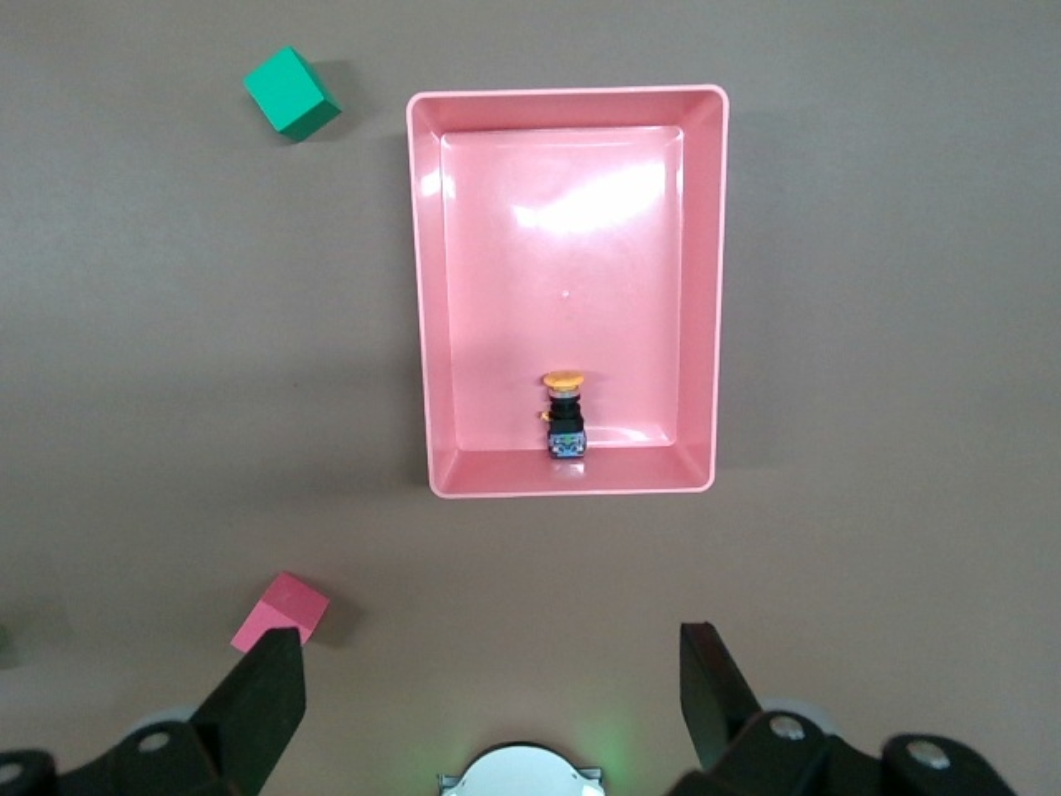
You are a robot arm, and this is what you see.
Comparing the tray at (430, 299) and the green cube at (290, 92), the physically smaller object is the green cube.
The side of the image the button must move toward to reach the green cube at (290, 92) is the left.
Horizontal move in the image needed to bring the red cube at (277, 612) to the button: right.
In image terms, the vertical direction the tray at (430, 299) must move to reach the green cube at (290, 92) is up.
The button at (567, 417) reaches the tray at (430, 299) after moving, by the camera's directions, 11.8 cm left, 10.0 cm up and 7.6 cm back.
The way the red cube at (277, 612) must go, vertically in the frame, to land at the green cube at (290, 92) is up.
